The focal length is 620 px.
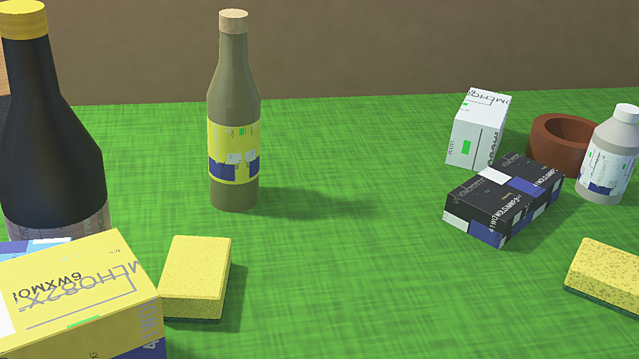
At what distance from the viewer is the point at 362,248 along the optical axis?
0.695 meters

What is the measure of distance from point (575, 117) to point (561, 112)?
13.4cm

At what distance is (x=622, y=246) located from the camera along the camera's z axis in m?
0.735

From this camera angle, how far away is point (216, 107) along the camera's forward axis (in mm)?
667

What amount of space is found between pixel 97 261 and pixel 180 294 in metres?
0.244

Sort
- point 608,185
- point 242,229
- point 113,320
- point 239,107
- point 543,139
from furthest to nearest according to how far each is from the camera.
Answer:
1. point 543,139
2. point 608,185
3. point 242,229
4. point 239,107
5. point 113,320

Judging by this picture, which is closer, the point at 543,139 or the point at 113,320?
the point at 113,320

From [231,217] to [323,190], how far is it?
0.423ft

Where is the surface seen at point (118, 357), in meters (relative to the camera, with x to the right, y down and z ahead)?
(-0.102, 0.090, 0.315)

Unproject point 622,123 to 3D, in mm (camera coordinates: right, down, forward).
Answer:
(374, -69, 764)

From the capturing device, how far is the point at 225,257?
0.613m

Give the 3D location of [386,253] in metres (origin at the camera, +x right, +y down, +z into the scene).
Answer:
(0.075, 0.083, 0.691)

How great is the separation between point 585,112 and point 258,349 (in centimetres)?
75.3

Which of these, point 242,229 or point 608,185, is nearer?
point 242,229

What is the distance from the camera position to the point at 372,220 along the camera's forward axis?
2.436 feet

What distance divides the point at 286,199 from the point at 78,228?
0.336 meters

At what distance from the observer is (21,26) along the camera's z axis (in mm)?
392

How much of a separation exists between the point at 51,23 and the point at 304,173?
0.414m

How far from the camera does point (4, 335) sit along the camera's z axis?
28.2 cm

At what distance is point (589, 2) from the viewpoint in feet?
3.420

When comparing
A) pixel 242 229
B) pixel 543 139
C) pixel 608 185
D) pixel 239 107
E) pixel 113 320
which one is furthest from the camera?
pixel 543 139

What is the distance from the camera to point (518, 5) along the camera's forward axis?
1.015 metres

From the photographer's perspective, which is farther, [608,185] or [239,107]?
[608,185]
